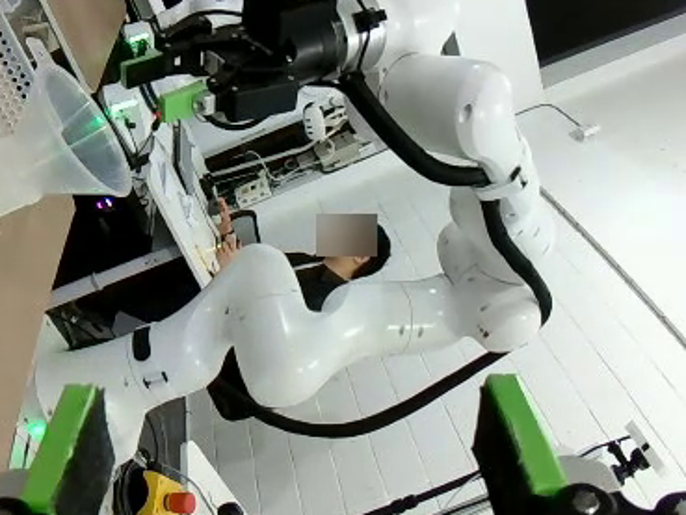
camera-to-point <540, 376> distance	3.2 metres.
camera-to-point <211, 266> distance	2.2 metres.
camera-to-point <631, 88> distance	4.9 metres.
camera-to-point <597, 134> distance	4.5 metres.
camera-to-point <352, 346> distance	0.9 metres.
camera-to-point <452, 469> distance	3.0 metres.
